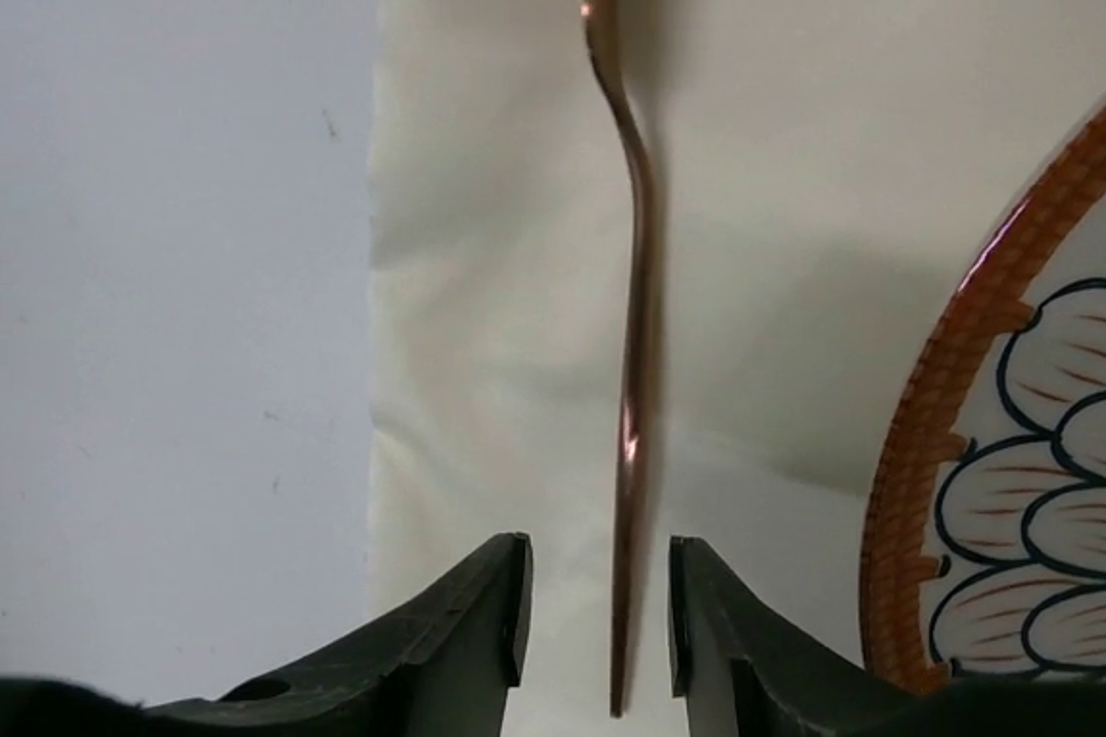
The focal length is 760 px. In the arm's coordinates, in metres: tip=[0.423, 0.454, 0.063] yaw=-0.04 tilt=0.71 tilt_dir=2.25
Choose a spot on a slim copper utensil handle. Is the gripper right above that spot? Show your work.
Slim copper utensil handle: pixel (629, 424)
Going straight down, the gripper lands at: (673, 494)
Gap right in the picture ≈ -0.011 m
Gap up in the picture ≈ 0.016 m
Picture right, in the arm's axes = (cos(yaw), sin(yaw)) = (cos(-0.04), sin(-0.04)) = (0.999, -0.040)
Picture up, in the arm's axes = (-sin(yaw), cos(yaw)) = (0.040, 0.999)
Move = gap right × picture right + gap up × picture up = -0.011 × (0.999, -0.040) + 0.016 × (0.040, 0.999) = (-0.010, 0.016) m
Goal = tip + move = (0.423, 0.454) + (-0.010, 0.016) = (0.413, 0.470) m
Length of the move = √((-0.010)² + 0.016²) = 0.019 m
Lined up (within 0.02 m)? 0.019 < 0.02, so yes
